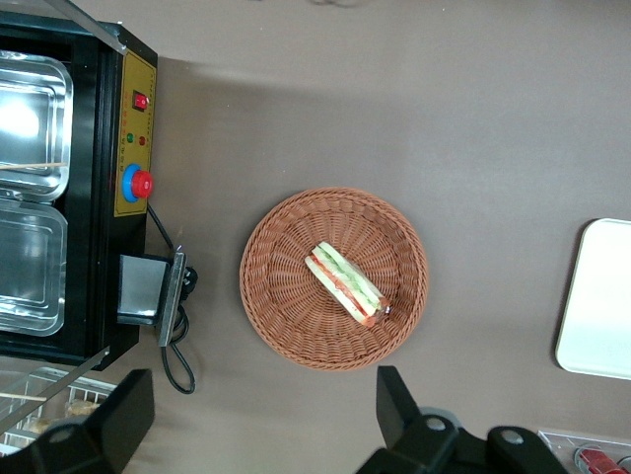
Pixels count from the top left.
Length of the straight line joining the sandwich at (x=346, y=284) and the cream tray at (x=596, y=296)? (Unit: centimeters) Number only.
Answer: 42.9
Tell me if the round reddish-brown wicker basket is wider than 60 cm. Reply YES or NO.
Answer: NO
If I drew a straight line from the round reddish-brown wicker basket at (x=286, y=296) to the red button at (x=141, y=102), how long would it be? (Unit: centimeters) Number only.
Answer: 37.3
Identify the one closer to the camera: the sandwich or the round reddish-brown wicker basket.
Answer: sandwich
